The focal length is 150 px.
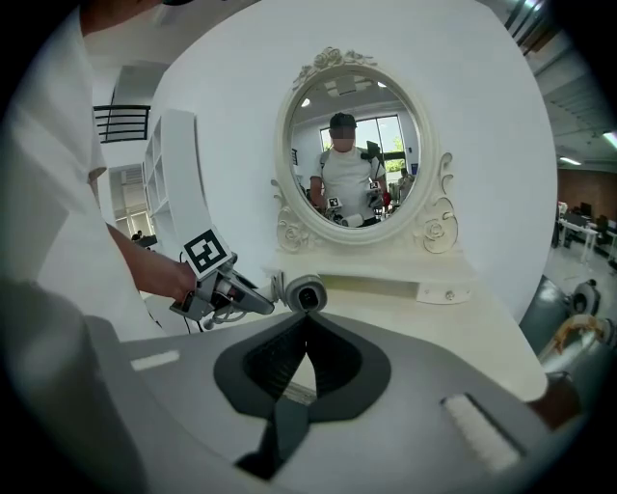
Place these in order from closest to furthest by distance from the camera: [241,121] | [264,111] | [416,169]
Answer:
[416,169] → [264,111] → [241,121]

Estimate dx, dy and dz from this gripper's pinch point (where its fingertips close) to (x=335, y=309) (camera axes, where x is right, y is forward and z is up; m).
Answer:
(0.089, 0.304, -0.142)

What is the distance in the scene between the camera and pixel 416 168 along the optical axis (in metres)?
0.351

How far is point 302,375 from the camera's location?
0.769 feet

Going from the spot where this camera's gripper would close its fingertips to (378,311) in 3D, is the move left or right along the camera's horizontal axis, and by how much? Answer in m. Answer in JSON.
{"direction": "right", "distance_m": 0.205}

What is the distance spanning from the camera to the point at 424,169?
0.326m

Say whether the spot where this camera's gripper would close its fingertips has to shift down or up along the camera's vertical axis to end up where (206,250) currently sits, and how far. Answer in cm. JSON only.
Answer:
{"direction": "up", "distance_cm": 4.4}

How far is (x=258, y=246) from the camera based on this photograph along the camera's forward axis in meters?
0.779

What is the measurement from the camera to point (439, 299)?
0.315 meters

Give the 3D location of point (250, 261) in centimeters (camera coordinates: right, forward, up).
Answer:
(-36.2, 86.3, -11.0)

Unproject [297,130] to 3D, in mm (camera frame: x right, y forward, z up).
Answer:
(-44, 490, 449)

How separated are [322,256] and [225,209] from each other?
697 mm

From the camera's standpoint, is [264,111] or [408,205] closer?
[408,205]

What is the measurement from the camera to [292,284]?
216 mm

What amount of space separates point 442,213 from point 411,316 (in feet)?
1.033

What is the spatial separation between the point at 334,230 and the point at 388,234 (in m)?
0.186

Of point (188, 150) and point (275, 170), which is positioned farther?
point (188, 150)

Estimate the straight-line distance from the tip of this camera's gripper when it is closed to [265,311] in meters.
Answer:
0.181

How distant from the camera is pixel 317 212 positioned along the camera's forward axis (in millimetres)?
546

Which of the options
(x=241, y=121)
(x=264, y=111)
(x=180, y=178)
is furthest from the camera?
(x=180, y=178)

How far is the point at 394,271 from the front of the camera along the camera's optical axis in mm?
385

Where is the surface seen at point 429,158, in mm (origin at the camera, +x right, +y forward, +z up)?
(344, 308, 243)

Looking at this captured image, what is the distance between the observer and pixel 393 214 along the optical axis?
42.3cm

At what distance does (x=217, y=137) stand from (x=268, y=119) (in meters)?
0.433

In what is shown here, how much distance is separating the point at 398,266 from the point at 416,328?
18.5 centimetres

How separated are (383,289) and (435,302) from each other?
168mm

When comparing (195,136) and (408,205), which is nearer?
(408,205)
